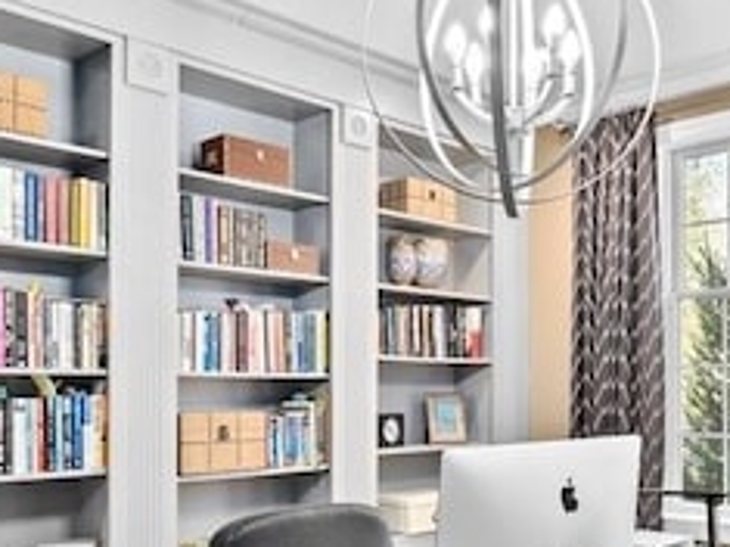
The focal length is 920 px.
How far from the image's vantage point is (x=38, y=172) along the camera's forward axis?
10.7 ft

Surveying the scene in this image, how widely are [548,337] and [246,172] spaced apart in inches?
67.5

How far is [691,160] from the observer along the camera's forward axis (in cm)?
412

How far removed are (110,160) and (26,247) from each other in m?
0.41

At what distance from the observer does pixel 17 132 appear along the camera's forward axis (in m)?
3.08

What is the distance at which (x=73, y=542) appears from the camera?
313 cm

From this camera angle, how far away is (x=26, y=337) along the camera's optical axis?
3036mm

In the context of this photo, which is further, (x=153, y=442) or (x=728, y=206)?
(x=728, y=206)

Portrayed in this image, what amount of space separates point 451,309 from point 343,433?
99 cm

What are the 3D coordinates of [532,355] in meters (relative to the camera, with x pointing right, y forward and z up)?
(0.85, 4.51, -0.42)

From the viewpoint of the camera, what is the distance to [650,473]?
12.6 feet

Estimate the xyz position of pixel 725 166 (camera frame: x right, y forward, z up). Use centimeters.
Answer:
(161, 399, 47)

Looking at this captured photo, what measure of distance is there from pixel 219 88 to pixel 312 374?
115 centimetres

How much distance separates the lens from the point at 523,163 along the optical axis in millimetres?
2271

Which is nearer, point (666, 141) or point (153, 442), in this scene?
point (153, 442)

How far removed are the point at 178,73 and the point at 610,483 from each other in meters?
2.34

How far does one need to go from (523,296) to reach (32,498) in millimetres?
2426

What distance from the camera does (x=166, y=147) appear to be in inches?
132

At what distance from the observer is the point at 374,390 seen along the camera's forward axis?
151 inches

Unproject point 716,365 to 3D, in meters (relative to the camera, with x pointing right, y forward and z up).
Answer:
(1.56, 3.90, -0.41)
